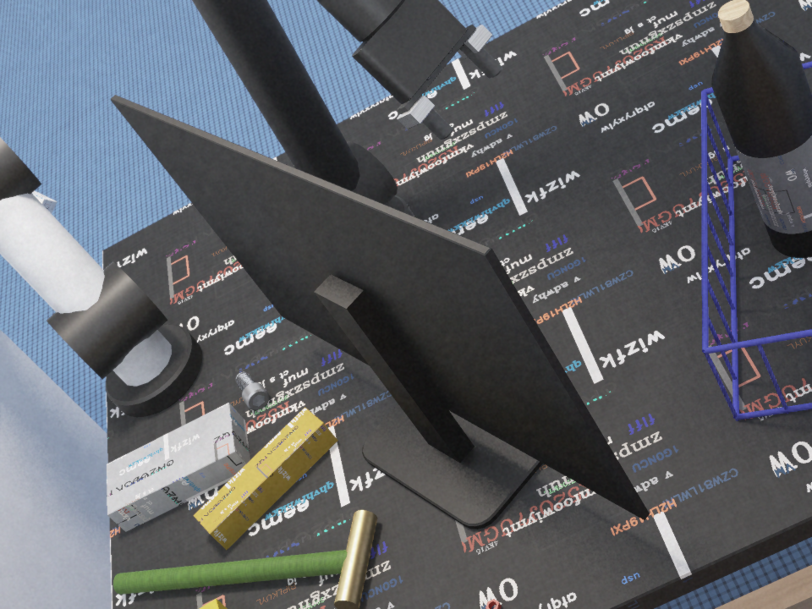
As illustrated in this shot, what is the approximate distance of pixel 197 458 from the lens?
62.37 inches

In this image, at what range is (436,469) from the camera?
1442mm

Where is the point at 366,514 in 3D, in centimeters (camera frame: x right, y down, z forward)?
(-4.3, 23.0, 142.5)

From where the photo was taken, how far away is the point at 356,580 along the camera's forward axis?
1375 mm

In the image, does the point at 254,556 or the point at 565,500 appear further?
the point at 254,556

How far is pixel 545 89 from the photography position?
182.5 cm

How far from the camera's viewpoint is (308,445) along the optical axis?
1.529m

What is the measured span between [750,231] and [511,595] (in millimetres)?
502

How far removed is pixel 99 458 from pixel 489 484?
1070mm

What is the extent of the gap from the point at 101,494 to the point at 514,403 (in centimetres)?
119.7

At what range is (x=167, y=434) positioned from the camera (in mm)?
1638

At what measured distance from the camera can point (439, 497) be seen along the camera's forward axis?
55.64 inches

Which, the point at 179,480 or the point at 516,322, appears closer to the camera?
the point at 516,322

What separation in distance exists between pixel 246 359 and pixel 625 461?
1.940ft

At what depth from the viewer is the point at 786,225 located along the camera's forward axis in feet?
4.547

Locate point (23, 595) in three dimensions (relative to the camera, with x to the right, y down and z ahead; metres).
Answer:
(-0.537, 0.408, 1.827)

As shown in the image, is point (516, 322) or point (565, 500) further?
point (565, 500)
